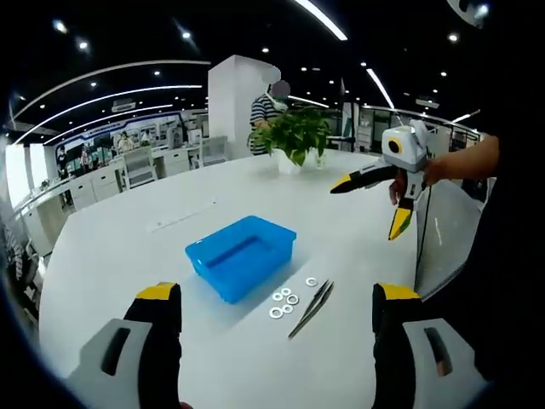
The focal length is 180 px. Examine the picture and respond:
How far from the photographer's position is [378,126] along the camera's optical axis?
4871 mm

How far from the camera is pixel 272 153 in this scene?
875 millimetres

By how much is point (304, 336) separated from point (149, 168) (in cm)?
267.4

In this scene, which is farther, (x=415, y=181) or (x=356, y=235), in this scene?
(x=356, y=235)

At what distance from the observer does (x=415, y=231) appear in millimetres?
387

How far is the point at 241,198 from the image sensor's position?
0.613 m

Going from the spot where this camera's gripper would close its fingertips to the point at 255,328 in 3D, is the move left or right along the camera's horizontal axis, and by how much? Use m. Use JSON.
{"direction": "left", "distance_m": 0.032}

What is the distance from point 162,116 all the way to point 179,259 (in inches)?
246.61

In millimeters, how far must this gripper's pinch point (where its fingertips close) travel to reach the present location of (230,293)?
138

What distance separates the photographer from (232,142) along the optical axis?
10.305 feet

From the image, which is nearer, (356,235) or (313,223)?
(356,235)

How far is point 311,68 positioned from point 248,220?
466.4cm

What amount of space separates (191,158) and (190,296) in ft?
8.897

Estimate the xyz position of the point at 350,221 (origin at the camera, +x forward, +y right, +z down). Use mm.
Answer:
(458, 200, 43)

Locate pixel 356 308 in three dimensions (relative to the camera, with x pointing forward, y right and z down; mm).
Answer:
(218, 120, 154)

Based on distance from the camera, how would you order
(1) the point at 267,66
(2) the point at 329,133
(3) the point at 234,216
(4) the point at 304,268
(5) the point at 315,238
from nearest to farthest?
(4) the point at 304,268
(5) the point at 315,238
(3) the point at 234,216
(2) the point at 329,133
(1) the point at 267,66

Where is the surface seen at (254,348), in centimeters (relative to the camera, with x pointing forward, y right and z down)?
(17.0, -2.7, 17.7)

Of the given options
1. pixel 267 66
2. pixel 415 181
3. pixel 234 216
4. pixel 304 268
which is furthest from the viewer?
pixel 267 66

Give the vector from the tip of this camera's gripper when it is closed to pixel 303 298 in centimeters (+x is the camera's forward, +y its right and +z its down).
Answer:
(13.1, 3.8, 8.4)

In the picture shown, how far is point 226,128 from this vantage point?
3126 millimetres

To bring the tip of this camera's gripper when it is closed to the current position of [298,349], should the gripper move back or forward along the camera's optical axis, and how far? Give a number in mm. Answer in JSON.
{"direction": "forward", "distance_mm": 52}

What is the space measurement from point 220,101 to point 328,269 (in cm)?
370.4

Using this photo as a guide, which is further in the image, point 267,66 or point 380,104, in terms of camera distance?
point 380,104

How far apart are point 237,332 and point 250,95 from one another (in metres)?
3.680

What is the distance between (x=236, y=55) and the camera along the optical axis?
249.5 cm

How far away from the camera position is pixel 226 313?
217mm

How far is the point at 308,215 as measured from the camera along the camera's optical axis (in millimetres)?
494
